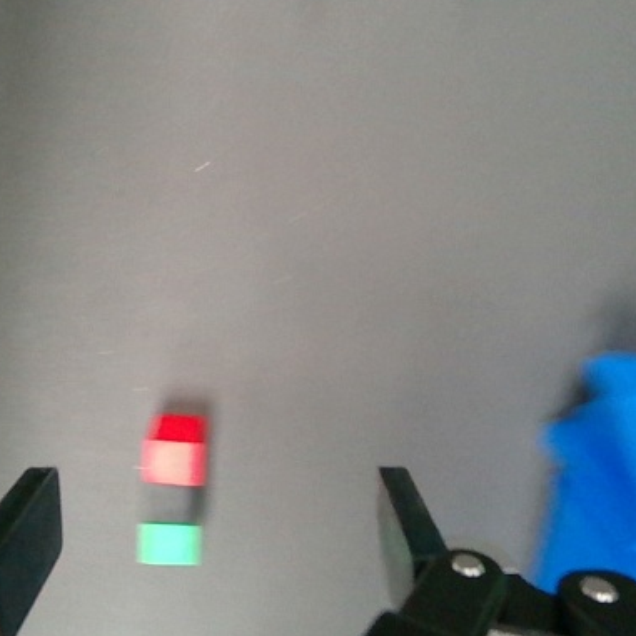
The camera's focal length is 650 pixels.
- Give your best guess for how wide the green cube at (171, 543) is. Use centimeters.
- 3 cm
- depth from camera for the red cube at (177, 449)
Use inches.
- 17 in
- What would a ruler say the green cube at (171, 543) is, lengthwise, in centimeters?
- 5 cm
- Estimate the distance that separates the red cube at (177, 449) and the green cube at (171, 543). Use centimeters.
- 9 cm
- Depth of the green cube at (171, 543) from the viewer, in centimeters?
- 48 cm
